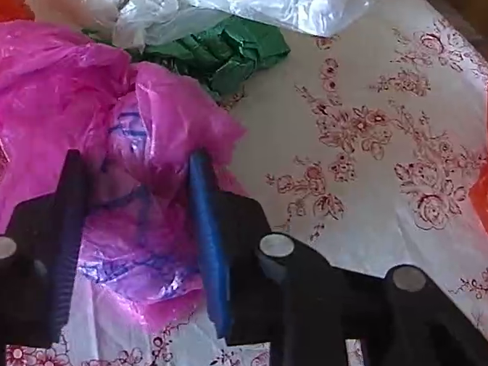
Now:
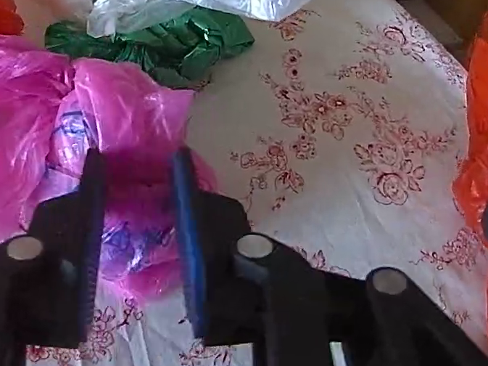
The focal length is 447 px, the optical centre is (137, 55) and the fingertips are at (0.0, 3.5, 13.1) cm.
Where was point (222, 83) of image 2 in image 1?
[257, 99]
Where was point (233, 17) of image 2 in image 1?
[272, 28]
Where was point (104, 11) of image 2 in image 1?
[132, 20]
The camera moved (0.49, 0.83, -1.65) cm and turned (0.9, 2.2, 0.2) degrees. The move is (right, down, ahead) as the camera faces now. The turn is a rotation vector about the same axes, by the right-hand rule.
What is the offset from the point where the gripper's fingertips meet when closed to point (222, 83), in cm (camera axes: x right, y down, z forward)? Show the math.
Same point in image 1: (257, 99)
Lens distortion: small
Without the rotation = (257, 99) rotated by (-0.9, -2.2, -0.2) degrees = (239, 105)
Parallax in y = 105 - 83 = 22 px
Pixels from centre = 105 - 55 = 50 px
Depth = (focal length * move down - pixels from centre * move ahead) / parallax = (447 * 0.83 - 50 * (-1.65)) / 22 = (371.01 - (-82.5)) / 22 = 453.51 / 22 = 20.6 cm
Right of the camera = (x - centre x) * depth / focal length = (222 - 137) * 20.6 / 447 = 3.9 cm
Down from the camera = (y - centre y) * depth / focal length = (83 - 55) * 20.6 / 447 = 1.3 cm
Offset = (right, down, depth) - fingertips = (3.9, 1.3, 20.6) - (0.0, 3.5, 13.1) = (3.9, -2.2, 7.5) cm
Between the fingers? no
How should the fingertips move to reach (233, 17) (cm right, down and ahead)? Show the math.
Same point in image 1: (272, 28)
Lens distortion: too large to triangulate
Depth ≈ 22.7 cm
Right of the camera = (x - centre x) * depth / focal length = (233 - 137) * 22.7 / 447 = 4.9 cm
Down from the camera = (y - centre y) * depth / focal length = (17 - 55) * 22.7 / 447 = -1.9 cm
Offset = (right, down, depth) - fingertips = (4.9, -1.9, 22.7) - (0.0, 3.5, 13.1) = (4.9, -5.4, 9.6) cm
Between the fingers? no
